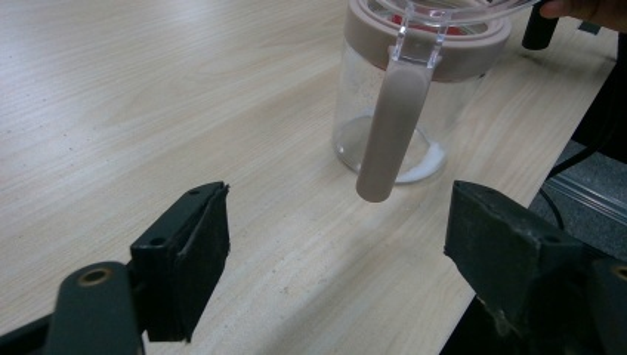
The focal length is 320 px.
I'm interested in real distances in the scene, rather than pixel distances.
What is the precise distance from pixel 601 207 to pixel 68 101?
4.611 feet

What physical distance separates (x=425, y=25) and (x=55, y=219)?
0.200 meters

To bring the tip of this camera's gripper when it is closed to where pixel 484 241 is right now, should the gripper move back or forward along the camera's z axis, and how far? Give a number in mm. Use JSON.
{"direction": "back", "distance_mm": 31}

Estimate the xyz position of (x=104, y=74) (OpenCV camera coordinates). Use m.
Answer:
(-0.169, -0.084, 0.258)

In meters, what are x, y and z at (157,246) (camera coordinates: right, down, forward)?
(-0.031, 0.014, 0.063)

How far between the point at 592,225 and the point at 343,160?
3.876ft

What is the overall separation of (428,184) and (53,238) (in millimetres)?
210

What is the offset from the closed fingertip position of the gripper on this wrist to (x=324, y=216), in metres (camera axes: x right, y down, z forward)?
(-0.003, 0.015, 0.069)

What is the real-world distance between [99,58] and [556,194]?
1303mm

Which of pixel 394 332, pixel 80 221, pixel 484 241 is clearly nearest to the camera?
pixel 484 241

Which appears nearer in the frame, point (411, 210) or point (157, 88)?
point (411, 210)

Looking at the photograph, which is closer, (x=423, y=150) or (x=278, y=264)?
(x=278, y=264)

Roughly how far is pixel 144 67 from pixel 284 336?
245mm

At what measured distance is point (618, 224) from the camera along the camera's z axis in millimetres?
1013

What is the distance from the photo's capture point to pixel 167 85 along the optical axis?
0.254 metres

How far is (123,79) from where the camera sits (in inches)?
10.07

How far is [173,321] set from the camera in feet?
0.218

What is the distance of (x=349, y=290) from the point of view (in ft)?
0.507

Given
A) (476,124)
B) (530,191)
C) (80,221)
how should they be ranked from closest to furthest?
(80,221), (530,191), (476,124)

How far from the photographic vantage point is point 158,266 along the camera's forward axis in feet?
0.208

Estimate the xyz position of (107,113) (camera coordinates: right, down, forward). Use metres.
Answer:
(-0.147, -0.046, 0.227)

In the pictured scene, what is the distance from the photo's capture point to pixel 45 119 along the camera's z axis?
8.58 inches

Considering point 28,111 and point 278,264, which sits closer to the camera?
point 278,264

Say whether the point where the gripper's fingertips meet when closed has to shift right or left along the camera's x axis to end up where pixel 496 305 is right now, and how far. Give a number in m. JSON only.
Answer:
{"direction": "right", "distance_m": 0.035}

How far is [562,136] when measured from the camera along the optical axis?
0.248 metres

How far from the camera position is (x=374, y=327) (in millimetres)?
144

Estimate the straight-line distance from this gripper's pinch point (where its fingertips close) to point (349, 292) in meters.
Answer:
0.063
